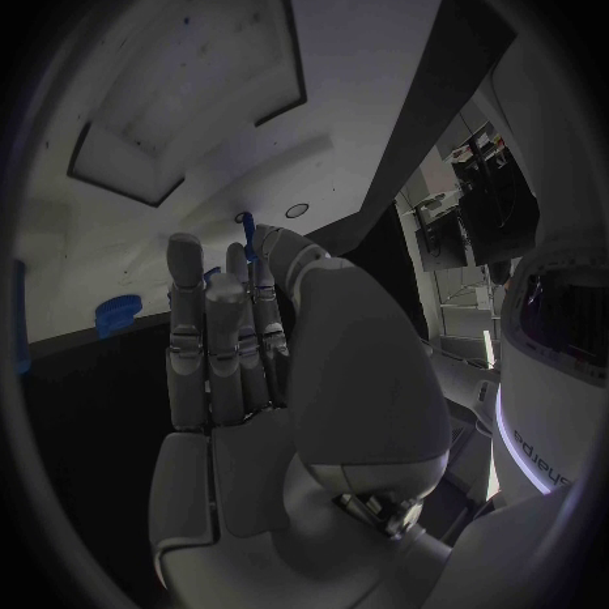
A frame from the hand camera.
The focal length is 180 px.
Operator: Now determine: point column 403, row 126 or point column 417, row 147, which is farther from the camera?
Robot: point column 417, row 147
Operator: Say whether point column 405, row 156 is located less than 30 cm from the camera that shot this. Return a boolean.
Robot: true
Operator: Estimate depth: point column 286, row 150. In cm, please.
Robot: roughly 8.3 cm
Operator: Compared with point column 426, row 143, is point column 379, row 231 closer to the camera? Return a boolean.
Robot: false
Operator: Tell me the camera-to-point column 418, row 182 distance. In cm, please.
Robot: roughly 111.2 cm
